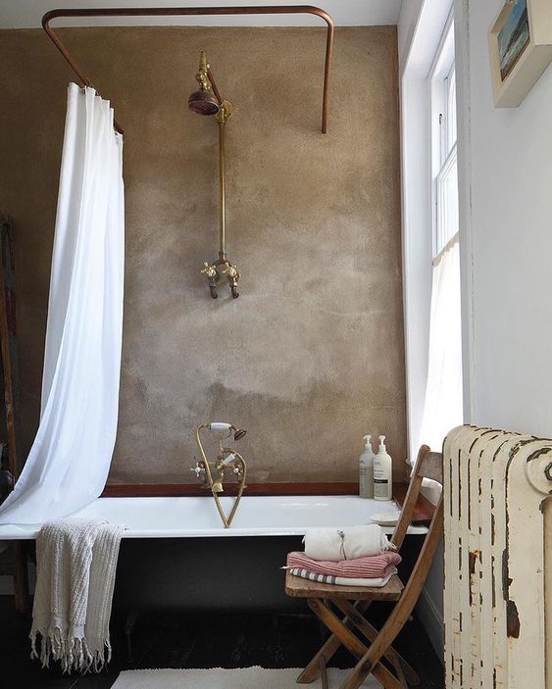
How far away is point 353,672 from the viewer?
206 cm

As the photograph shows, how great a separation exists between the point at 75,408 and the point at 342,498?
53.0 inches

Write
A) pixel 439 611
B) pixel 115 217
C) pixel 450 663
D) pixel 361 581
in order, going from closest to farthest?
pixel 450 663
pixel 361 581
pixel 439 611
pixel 115 217

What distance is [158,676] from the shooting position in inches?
97.7

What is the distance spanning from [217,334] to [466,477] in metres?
2.28

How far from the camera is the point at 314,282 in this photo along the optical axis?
356cm

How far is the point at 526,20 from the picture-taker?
130 centimetres

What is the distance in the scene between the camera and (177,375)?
3553mm

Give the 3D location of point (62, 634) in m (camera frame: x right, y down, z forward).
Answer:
(-0.79, 1.07, 2.45)

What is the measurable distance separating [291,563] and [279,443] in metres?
1.32

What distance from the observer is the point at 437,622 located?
269 centimetres

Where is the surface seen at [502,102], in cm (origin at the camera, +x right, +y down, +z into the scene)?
(53, -56, 154)

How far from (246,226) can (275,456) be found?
4.05 ft

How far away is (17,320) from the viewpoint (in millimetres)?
3564

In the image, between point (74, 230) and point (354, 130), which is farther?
point (354, 130)

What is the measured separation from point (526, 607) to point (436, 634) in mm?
1718

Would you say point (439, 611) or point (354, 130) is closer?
point (439, 611)

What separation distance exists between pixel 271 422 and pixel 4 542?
141cm

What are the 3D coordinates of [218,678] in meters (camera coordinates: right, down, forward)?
(-0.21, 1.24, 2.47)

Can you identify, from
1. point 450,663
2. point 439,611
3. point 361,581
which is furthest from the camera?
point 439,611

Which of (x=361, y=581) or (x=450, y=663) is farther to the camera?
(x=361, y=581)

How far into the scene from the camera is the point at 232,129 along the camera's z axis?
11.8 feet

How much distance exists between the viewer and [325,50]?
3604 mm
